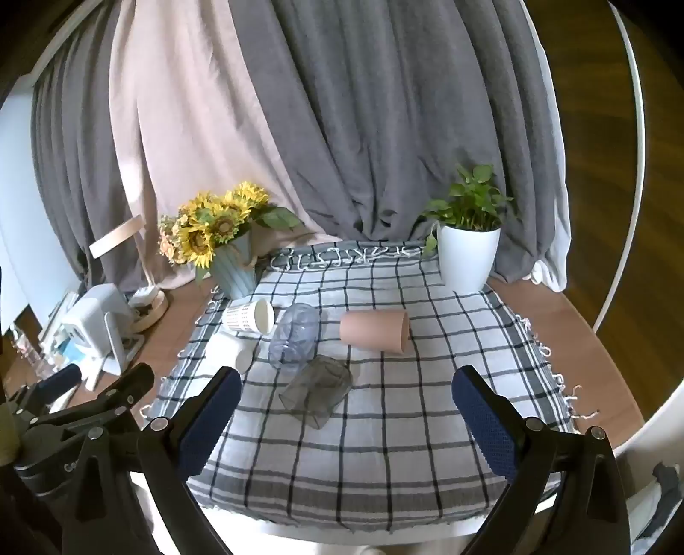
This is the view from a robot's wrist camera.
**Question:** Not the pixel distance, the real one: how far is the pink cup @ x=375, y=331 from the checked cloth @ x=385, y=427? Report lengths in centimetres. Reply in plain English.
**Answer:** A straight line from the pink cup @ x=375, y=331 to the checked cloth @ x=385, y=427 would be 15.0 centimetres long.

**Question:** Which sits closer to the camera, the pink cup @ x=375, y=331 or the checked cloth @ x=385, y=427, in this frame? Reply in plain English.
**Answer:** Of the two, the pink cup @ x=375, y=331 and the checked cloth @ x=385, y=427, the one nearest the camera is the checked cloth.

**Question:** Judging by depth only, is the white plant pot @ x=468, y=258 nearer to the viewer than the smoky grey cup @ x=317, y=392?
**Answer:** no

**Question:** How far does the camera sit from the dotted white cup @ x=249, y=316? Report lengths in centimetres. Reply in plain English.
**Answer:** The range from the camera to the dotted white cup @ x=249, y=316 is 47.4 centimetres.

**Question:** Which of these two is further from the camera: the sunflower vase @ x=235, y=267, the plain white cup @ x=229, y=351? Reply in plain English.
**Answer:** Between the sunflower vase @ x=235, y=267 and the plain white cup @ x=229, y=351, the object deeper in the scene is the sunflower vase.

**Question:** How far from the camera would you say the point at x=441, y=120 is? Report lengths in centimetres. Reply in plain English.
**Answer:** The point at x=441, y=120 is at a depth of 46.6 centimetres.

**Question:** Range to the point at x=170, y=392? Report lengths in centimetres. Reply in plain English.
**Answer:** Looking through the camera, the point at x=170, y=392 is about 39.6 centimetres away.

